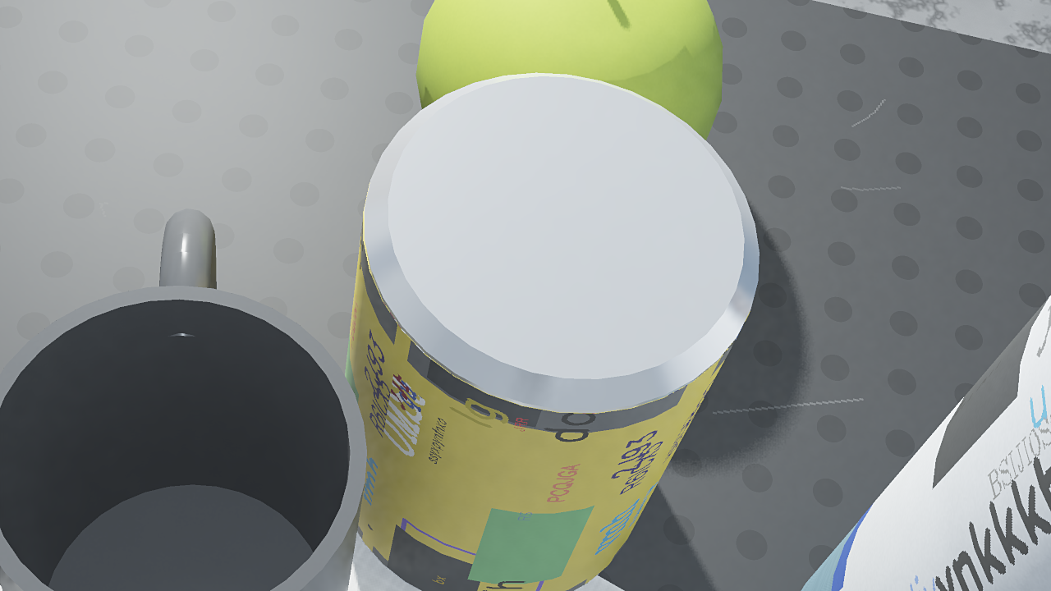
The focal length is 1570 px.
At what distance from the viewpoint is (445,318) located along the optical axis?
27.2 cm

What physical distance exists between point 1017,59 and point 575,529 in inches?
9.46

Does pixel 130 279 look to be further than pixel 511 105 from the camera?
Yes

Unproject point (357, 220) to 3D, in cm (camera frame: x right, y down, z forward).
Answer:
(-4.4, -2.0, 41.1)

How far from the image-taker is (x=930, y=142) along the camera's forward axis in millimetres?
454

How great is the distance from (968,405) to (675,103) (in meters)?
0.122

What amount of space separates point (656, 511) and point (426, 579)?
0.063 meters

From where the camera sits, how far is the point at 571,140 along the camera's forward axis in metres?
0.296

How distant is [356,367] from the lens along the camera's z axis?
0.312 meters

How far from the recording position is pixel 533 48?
1.194ft

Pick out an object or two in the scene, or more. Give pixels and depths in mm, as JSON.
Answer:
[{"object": "mug", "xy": [178, 443], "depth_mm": 342}]

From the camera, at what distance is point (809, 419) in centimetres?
40.1

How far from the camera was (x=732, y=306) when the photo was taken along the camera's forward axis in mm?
283

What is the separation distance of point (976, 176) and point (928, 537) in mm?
196

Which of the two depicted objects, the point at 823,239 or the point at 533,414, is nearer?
the point at 533,414

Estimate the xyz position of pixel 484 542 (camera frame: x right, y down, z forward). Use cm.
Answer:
(-0.9, 5.1, 32.3)

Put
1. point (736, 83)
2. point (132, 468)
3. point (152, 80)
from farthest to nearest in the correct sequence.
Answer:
1. point (736, 83)
2. point (152, 80)
3. point (132, 468)

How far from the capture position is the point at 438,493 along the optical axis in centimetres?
31.2
